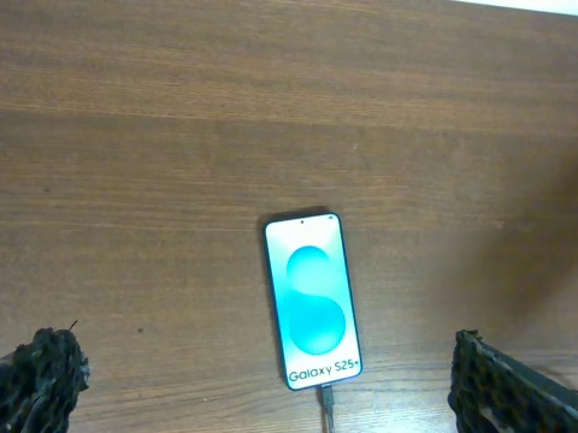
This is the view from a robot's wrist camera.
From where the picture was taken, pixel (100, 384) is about 327 millimetres away.
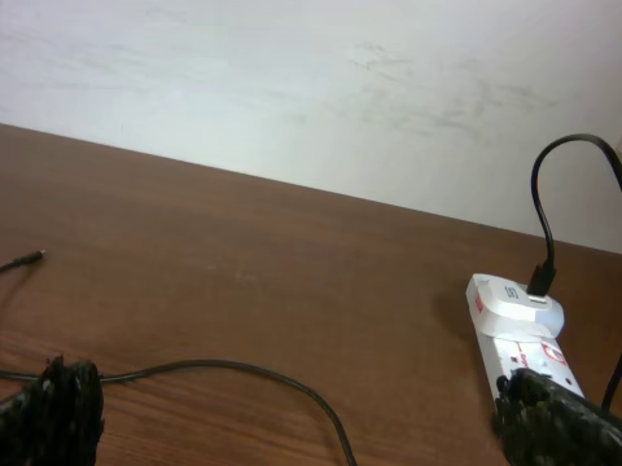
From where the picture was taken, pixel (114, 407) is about 269 millimetres away.
